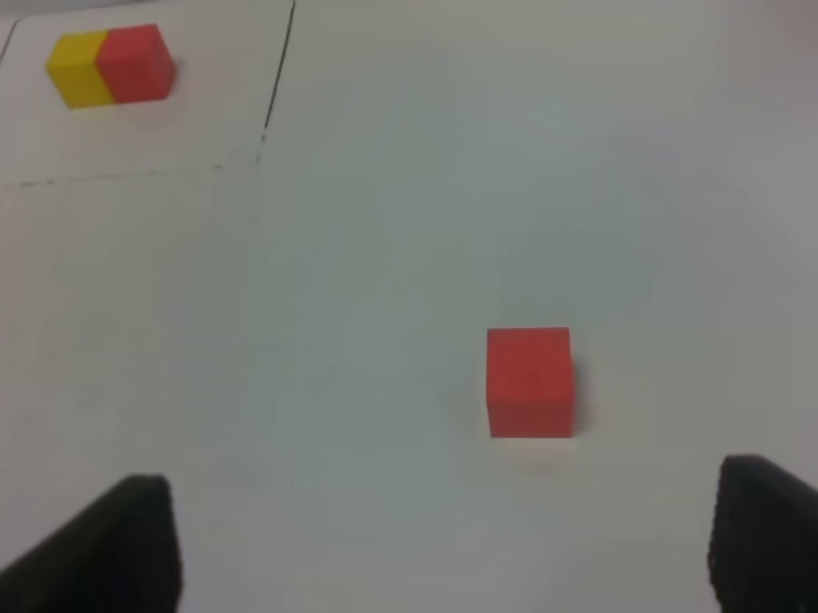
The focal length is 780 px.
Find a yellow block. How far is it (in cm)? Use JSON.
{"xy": [74, 75], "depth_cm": 58.0}
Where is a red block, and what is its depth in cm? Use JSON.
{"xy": [529, 369], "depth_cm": 37.1}
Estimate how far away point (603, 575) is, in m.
0.344
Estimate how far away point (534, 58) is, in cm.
58.0
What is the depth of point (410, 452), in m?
0.391
